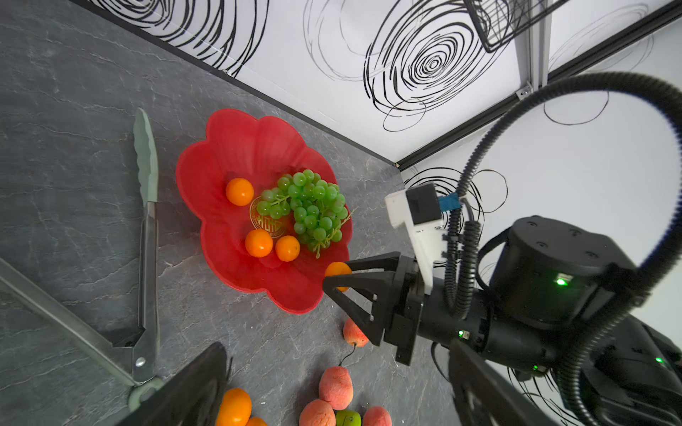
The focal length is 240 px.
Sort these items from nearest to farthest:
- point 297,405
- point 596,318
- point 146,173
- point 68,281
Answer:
point 596,318 → point 68,281 → point 146,173 → point 297,405

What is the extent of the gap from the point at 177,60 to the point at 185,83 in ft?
0.11

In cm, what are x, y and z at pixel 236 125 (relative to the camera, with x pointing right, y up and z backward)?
(-12.8, 10.6, -29.9)

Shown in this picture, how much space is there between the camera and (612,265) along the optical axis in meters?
0.15

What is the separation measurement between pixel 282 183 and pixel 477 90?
588 mm

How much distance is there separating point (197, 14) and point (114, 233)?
29.8cm

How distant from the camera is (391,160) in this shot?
84.2 centimetres

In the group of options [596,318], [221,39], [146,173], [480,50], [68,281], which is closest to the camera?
[596,318]

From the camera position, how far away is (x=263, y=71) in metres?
0.43

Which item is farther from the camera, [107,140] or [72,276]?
[107,140]

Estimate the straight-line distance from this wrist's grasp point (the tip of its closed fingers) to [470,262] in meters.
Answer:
0.11

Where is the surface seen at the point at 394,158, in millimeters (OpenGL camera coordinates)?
(194, 188, -842)

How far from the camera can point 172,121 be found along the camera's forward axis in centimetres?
28.5

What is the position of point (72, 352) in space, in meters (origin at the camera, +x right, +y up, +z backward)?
(-0.191, -0.091, -0.171)

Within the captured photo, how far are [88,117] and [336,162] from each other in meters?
0.39

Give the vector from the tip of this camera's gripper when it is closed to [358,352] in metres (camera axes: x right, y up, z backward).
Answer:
(0.031, -0.154, -0.289)

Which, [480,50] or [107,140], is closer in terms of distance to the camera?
[107,140]

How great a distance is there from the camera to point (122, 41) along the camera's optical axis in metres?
0.27

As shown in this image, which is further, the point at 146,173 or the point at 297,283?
the point at 297,283

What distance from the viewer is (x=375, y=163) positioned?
27.45 inches

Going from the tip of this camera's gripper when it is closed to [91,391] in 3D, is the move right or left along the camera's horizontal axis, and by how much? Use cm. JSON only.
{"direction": "left", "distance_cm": 17.7}

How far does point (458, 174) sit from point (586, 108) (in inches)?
12.43

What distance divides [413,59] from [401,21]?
89 mm

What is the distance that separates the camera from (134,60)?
275 mm

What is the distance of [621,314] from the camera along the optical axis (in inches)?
5.90

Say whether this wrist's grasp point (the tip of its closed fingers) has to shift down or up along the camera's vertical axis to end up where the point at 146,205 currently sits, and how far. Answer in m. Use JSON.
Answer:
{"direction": "up", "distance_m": 0.060}

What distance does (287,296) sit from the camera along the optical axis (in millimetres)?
278
